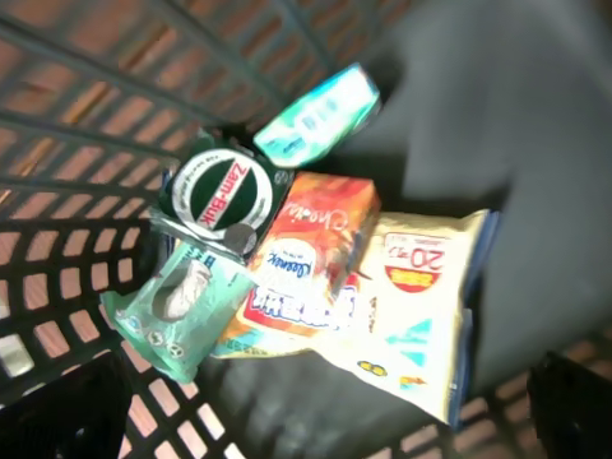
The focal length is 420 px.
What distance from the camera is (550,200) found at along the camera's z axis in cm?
25.7

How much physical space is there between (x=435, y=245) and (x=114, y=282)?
0.223m

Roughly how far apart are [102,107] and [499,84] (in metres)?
0.230

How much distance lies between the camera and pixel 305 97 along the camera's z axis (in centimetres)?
25.1

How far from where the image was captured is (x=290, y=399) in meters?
0.313

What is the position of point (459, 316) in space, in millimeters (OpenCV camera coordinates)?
(91, 51, 239)

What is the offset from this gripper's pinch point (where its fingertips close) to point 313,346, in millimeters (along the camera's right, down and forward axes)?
(1, 39, 164)

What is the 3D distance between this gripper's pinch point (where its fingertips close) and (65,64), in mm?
144

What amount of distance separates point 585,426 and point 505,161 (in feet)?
0.744

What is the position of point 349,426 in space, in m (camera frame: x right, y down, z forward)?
(0.033, 0.144, 0.301)

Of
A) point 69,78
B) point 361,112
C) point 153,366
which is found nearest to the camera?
point 69,78

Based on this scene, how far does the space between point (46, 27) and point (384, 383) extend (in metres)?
0.241

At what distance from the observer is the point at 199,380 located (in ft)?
1.037

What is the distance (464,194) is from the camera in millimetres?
271

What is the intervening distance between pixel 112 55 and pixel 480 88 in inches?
8.47

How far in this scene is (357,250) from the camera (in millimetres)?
241

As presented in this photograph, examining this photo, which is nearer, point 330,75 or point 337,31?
point 337,31

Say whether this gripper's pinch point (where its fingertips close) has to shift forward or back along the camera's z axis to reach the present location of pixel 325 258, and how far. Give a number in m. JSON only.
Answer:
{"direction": "forward", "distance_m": 0.126}

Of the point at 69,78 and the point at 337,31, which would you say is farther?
the point at 337,31

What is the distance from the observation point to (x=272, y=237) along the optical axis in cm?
23.7

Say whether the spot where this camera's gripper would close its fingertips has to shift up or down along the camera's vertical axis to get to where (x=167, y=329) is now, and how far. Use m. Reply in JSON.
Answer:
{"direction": "down", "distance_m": 0.030}

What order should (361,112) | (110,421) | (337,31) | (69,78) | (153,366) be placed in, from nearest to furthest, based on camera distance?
(110,421), (69,78), (337,31), (361,112), (153,366)

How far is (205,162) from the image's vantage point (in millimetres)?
251

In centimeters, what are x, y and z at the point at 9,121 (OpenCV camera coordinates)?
(-11.4, -4.1, 16.3)

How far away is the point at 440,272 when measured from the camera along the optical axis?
237 millimetres

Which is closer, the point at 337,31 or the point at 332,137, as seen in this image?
the point at 337,31
